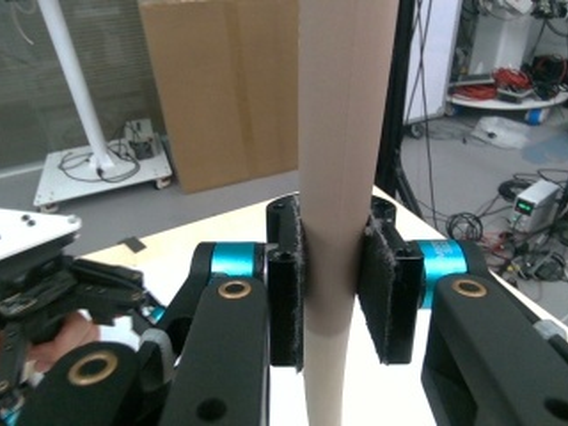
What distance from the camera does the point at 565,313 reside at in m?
1.31

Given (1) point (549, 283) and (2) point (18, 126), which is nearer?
(1) point (549, 283)

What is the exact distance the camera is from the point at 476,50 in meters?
2.80

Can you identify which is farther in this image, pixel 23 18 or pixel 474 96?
pixel 474 96

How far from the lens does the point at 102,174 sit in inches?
81.74

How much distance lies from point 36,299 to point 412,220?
54.9 centimetres

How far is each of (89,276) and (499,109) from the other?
300.8 cm

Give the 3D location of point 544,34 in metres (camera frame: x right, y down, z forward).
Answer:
(2.040, -1.400, 2.979)

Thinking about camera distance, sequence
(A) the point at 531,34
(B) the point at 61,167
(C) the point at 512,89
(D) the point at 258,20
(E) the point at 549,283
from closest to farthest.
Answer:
(E) the point at 549,283, (D) the point at 258,20, (B) the point at 61,167, (C) the point at 512,89, (A) the point at 531,34

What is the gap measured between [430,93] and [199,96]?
1.40 metres

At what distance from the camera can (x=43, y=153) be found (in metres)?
2.24

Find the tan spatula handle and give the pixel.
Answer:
(343, 134)

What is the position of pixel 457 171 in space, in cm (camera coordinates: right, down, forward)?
(96.5, -23.2, 213.5)

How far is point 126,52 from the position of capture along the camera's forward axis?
2051mm

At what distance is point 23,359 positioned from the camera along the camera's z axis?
0.24 meters

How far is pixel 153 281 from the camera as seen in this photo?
0.56m

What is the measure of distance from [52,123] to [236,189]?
1.12 metres

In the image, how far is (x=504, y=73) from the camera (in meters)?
2.56
